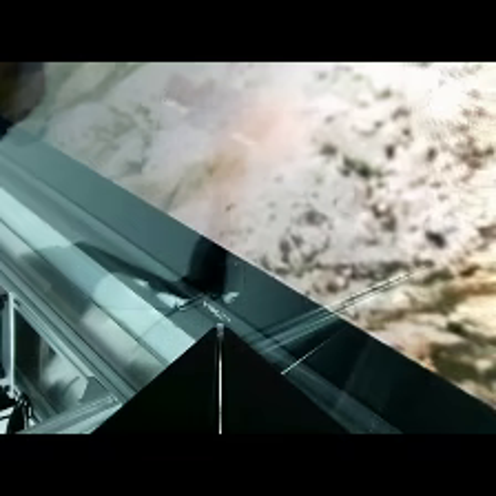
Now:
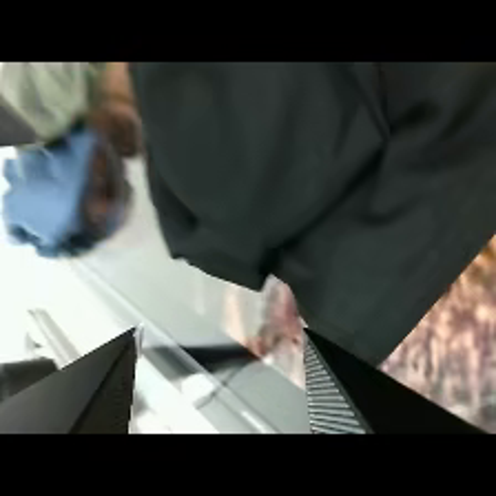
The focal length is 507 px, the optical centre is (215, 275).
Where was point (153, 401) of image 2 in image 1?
[107, 301]
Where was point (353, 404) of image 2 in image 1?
on the gripper
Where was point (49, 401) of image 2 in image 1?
on the gripper
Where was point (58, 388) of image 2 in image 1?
on the gripper
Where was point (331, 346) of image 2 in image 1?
on the gripper
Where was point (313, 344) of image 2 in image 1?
on the gripper
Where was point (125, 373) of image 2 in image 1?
on the gripper
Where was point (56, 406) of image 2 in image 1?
on the gripper
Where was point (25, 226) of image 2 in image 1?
out of view
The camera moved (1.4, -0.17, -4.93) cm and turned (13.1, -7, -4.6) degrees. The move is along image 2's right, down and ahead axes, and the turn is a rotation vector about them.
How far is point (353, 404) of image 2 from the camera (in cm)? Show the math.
In image 1: it moves with the camera, so can't triangulate
Depth ≈ 14.5 cm
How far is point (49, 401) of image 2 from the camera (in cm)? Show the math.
In image 1: it moves with the camera, so can't triangulate
Depth ≈ 13.3 cm
